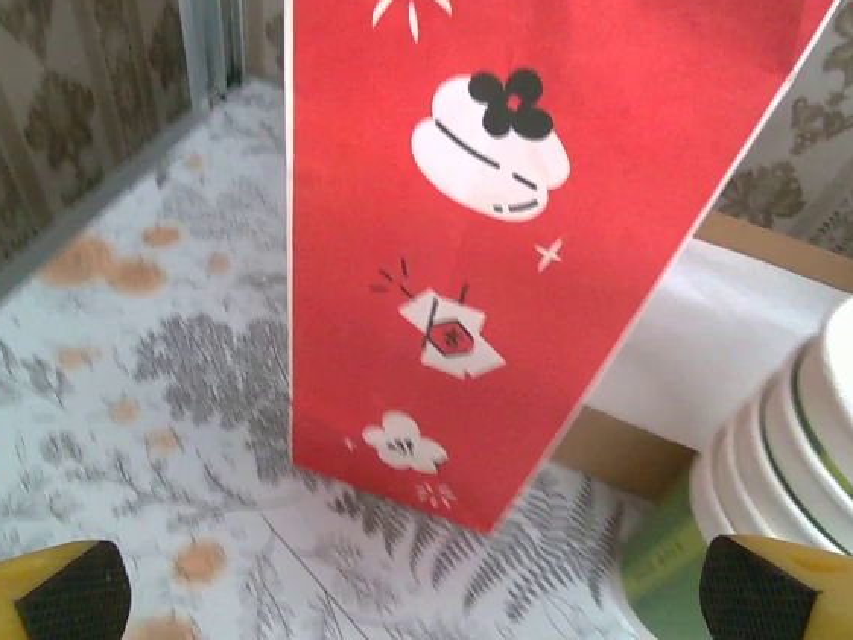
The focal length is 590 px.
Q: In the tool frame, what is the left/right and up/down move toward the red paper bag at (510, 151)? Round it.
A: 0.02 meters right, 0.05 meters up.
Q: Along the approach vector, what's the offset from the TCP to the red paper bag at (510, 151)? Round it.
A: 0.09 meters.
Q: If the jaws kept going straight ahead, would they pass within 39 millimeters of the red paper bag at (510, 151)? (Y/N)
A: N.
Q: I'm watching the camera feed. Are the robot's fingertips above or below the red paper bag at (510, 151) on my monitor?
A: Below.
